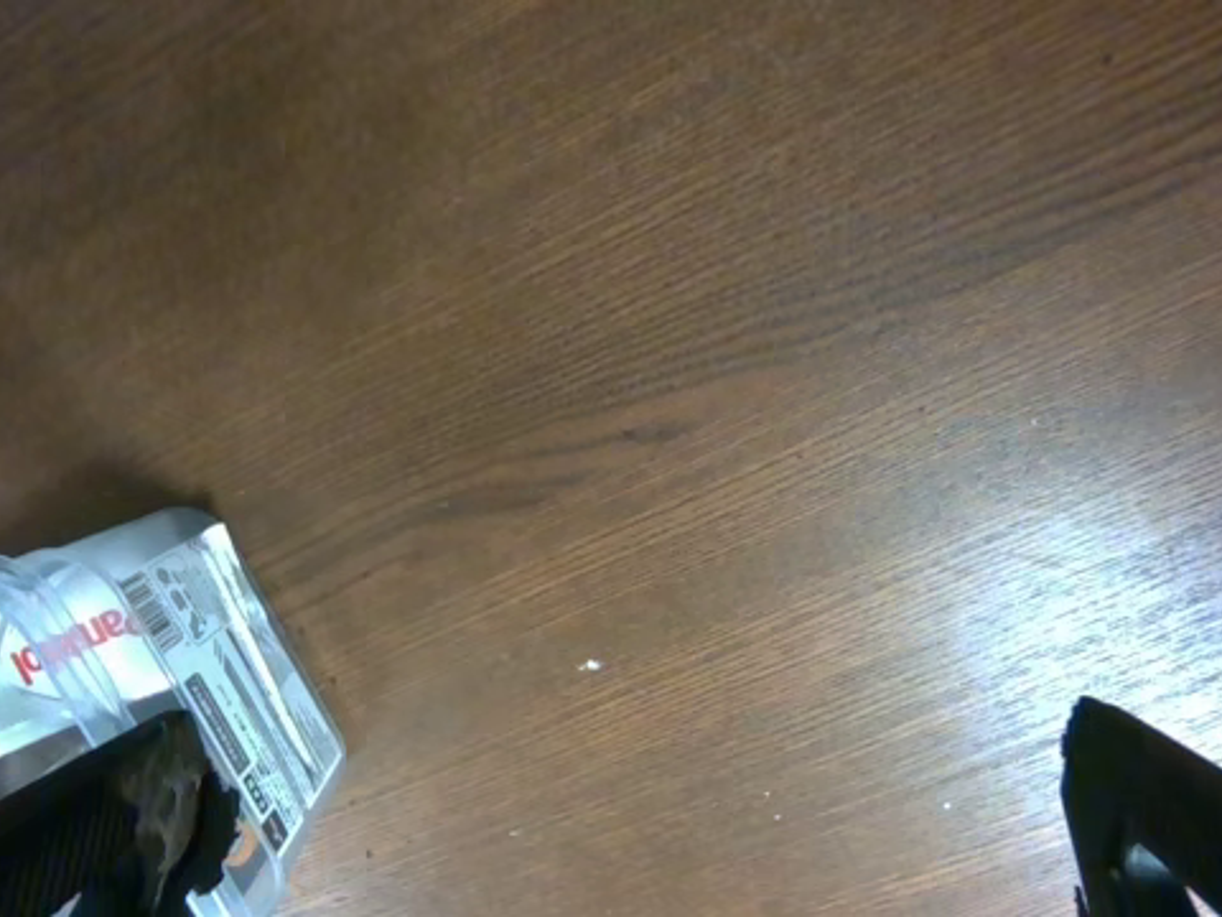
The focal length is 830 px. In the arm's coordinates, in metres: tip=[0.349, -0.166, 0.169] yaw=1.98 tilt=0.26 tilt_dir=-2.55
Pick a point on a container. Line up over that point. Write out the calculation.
Container: pixel (8, 658)
Going straight down, the gripper lands at: (632, 466)
Gap right in the image ~ -0.197 m
Gap up in the image ~ -0.060 m
Image right, in the arm's axes = (cos(yaw), sin(yaw)) = (cos(1.98), sin(1.98)) = (-0.398, 0.917)
Image up, in the arm's axes = (-sin(yaw), cos(yaw)) = (-0.917, -0.398)
Move = gap right * image right + gap up * image up = -0.197 * (-0.398, 0.917) + (-0.060) * (-0.917, -0.398) = (0.133, -0.157) m
New position = tip + move = (0.349, -0.166) + (0.133, -0.157) = (0.482, -0.323) m
Length of the move = sqrt(0.133**2 + (-0.157)**2) = 0.206 m
Lined up to begin with (within 0.02 m)? 0.206 >= 0.02, so no
